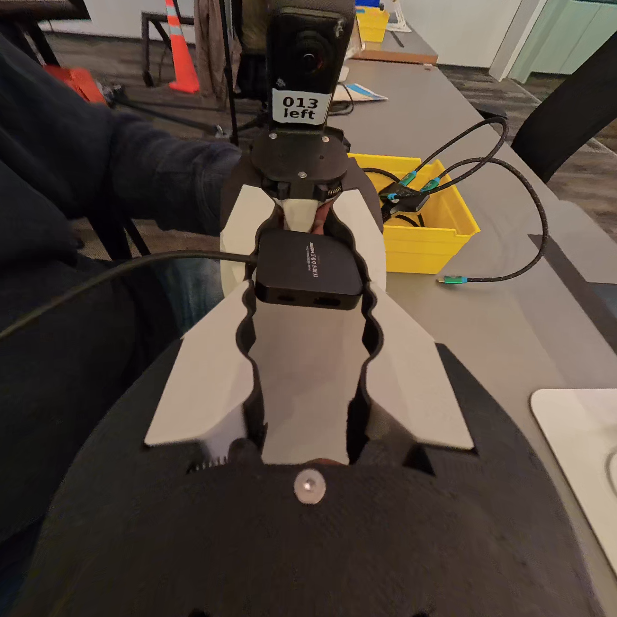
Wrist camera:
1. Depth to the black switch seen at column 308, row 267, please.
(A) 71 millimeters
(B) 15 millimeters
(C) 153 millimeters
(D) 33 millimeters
(C) 153 millimeters
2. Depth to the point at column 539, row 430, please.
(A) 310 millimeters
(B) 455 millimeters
(A) 310 millimeters
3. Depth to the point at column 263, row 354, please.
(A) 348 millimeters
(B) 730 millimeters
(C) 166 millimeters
(A) 348 millimeters
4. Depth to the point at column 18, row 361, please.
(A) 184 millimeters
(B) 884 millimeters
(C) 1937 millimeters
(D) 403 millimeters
(A) 184 millimeters
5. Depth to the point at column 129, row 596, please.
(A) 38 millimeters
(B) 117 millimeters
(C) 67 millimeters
(A) 38 millimeters
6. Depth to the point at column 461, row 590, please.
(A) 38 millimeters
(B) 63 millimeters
(A) 38 millimeters
